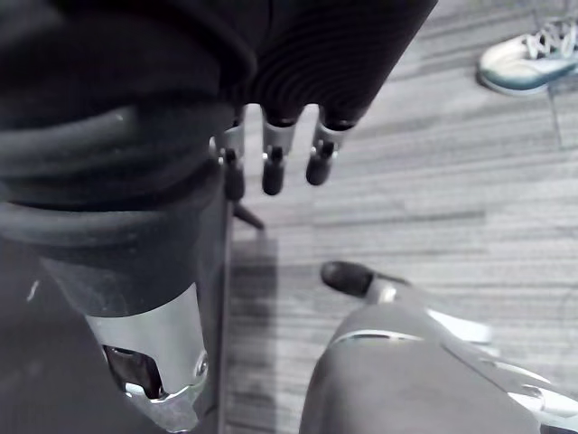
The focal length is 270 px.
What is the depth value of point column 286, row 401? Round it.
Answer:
61 centimeters
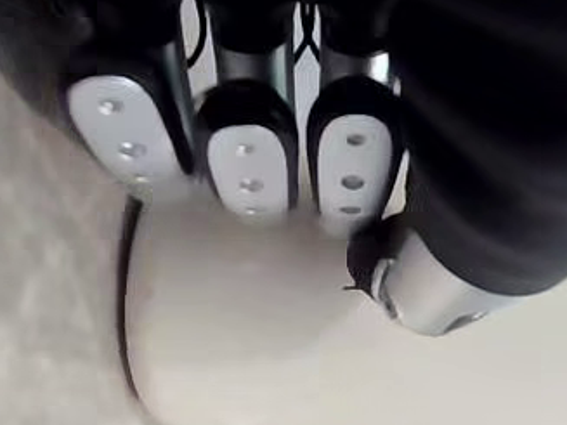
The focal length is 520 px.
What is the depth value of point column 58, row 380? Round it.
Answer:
12 centimeters
